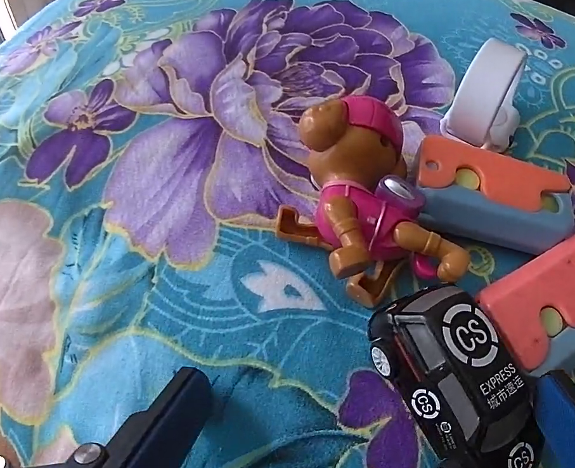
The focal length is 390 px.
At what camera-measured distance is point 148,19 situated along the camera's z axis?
25.1 cm

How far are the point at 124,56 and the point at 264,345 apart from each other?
0.21 m

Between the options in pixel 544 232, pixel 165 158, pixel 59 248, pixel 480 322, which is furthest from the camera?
pixel 165 158

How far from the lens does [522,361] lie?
9.3 cm

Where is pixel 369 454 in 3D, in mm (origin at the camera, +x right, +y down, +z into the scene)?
(22, 67, 103)

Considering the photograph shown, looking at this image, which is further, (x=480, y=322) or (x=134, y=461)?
(x=480, y=322)

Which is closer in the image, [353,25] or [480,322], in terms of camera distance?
[480,322]

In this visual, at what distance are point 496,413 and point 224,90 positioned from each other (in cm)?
18.7

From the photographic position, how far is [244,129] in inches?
7.04

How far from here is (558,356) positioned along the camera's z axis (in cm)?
9.3

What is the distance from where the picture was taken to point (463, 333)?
9.6cm

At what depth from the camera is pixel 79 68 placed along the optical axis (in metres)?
0.22

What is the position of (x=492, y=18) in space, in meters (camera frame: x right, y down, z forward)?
(0.142, -0.165, 0.229)

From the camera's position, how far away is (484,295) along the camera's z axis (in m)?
0.11

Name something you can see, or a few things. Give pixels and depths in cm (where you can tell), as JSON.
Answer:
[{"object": "white ring gadget", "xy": [489, 95]}, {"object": "black toy car", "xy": [458, 394], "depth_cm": 8.8}]

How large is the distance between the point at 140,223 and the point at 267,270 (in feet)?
0.19

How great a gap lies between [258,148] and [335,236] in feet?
0.22

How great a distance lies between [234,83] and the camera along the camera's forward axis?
19.7 cm
